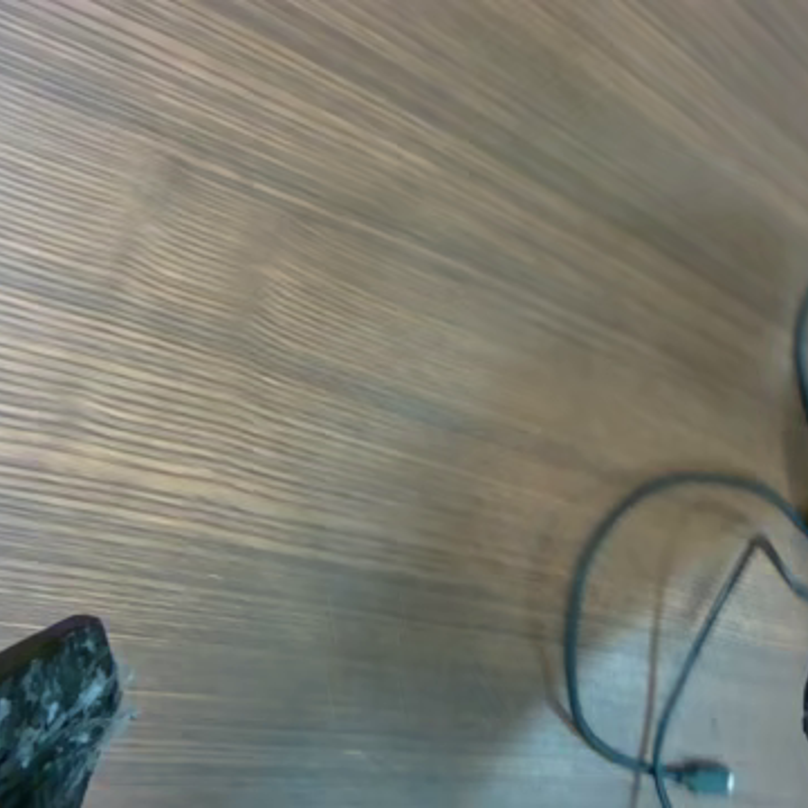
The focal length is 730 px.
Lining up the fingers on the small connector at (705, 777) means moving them 4.2 inches right and 8.8 inches down.
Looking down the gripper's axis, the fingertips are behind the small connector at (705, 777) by 5.9 inches.
